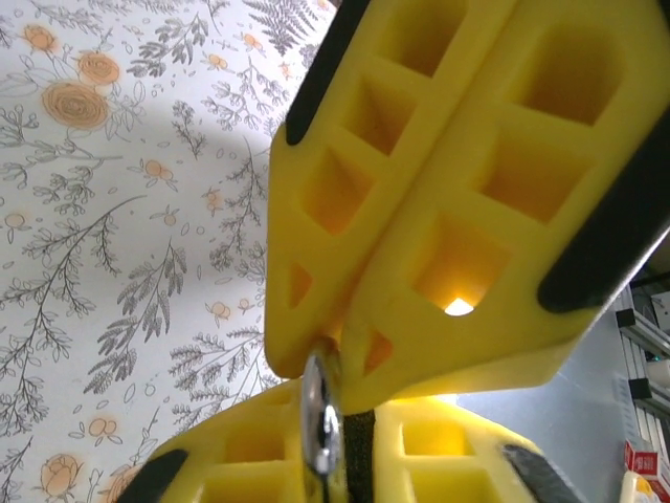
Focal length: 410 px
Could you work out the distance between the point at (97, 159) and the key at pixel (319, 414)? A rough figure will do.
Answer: It comes to 29 cm.
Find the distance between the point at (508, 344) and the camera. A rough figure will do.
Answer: Approximately 5 cm.
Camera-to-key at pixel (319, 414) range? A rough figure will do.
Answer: Approximately 6 cm.
